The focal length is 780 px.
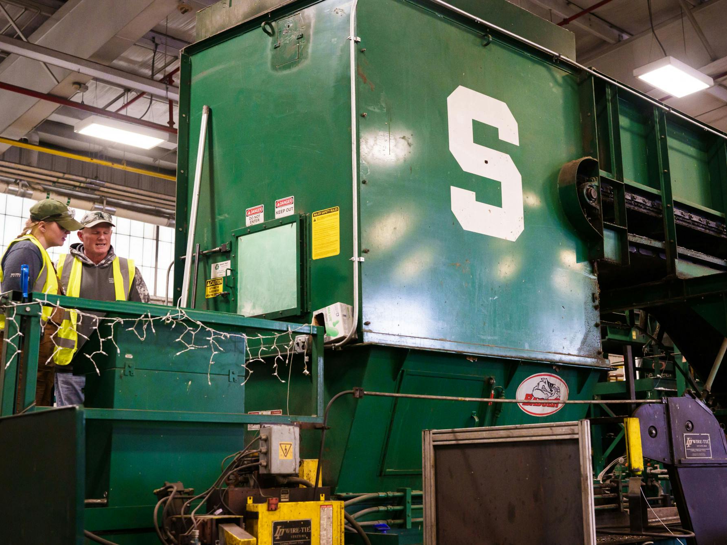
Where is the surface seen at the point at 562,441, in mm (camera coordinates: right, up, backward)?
(847, -722, -3327)

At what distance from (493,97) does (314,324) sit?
2209 mm

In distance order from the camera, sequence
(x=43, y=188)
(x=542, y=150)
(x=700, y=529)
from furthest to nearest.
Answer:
(x=43, y=188), (x=542, y=150), (x=700, y=529)

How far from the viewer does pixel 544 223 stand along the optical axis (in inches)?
215

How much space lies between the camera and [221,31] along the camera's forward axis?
539 cm

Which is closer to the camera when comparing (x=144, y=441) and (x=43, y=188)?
(x=144, y=441)

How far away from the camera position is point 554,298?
542 cm

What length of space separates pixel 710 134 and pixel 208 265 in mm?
4868

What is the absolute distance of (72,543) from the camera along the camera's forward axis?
2608 millimetres

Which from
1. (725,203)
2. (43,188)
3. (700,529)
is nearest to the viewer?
(700,529)

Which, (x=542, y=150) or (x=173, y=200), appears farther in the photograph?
(x=173, y=200)

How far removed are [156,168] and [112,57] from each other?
5.67 m

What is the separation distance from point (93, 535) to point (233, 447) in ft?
2.79

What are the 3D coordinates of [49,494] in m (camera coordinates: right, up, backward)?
(-1.12, -0.79, -2.76)

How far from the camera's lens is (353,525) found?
379 centimetres

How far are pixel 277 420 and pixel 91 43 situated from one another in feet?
24.1

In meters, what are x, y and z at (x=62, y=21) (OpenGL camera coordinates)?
(-3.73, 3.11, -9.61)

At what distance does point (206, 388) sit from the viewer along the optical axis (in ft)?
12.1

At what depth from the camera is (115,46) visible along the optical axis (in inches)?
377

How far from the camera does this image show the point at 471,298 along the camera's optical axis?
485cm

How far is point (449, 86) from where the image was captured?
5033 mm

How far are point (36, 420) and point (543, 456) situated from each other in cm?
208
